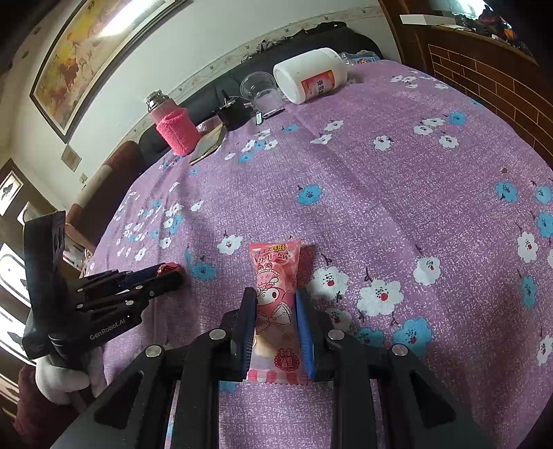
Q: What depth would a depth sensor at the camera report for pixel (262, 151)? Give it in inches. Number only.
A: 10.8
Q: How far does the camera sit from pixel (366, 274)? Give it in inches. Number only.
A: 4.8
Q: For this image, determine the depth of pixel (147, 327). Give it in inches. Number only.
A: 7.5
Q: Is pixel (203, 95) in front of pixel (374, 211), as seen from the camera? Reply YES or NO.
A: NO.
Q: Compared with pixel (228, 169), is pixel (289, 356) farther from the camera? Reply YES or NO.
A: NO.
